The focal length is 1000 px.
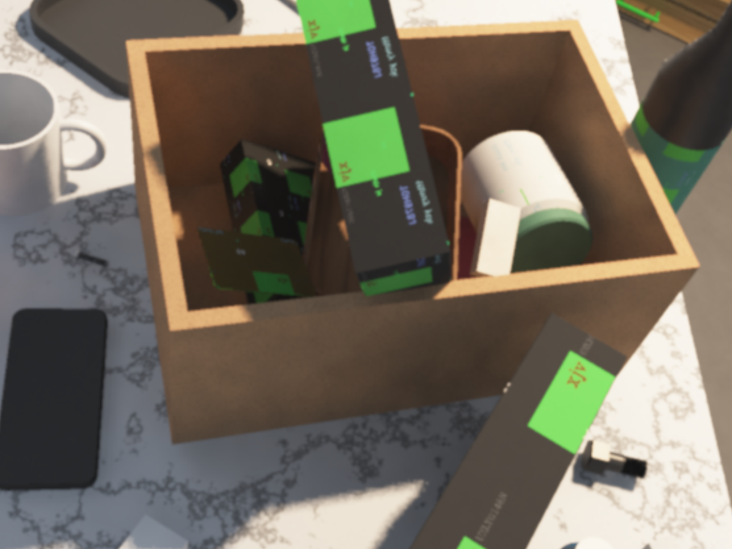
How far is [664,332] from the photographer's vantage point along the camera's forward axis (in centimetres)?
90.2

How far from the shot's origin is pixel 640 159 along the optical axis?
780 millimetres

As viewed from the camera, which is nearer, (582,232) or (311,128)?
(582,232)

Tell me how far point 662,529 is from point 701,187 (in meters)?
1.651

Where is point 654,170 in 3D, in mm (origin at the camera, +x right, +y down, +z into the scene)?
(245, -88, 852)

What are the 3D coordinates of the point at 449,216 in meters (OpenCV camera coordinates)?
(0.069, -0.048, 0.834)

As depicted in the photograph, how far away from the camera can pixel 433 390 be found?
0.799 meters

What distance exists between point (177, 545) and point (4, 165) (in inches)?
13.40

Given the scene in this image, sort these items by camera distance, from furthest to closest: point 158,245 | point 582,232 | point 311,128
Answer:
point 311,128, point 582,232, point 158,245

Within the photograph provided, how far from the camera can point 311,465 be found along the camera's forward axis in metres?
0.778

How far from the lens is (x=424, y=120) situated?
35.78 inches

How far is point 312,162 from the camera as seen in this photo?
894mm

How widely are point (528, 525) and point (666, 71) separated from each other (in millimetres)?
403

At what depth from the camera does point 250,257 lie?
28.53 inches

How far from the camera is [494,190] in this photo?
81.7 cm

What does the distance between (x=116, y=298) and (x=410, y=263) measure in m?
0.328

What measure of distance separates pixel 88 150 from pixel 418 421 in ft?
1.279

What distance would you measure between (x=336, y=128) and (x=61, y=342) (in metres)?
0.315

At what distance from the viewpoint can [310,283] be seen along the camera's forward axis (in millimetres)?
744

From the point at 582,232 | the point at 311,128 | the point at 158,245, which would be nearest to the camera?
the point at 158,245

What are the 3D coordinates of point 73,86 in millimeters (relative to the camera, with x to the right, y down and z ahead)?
(-279, -179, 959)
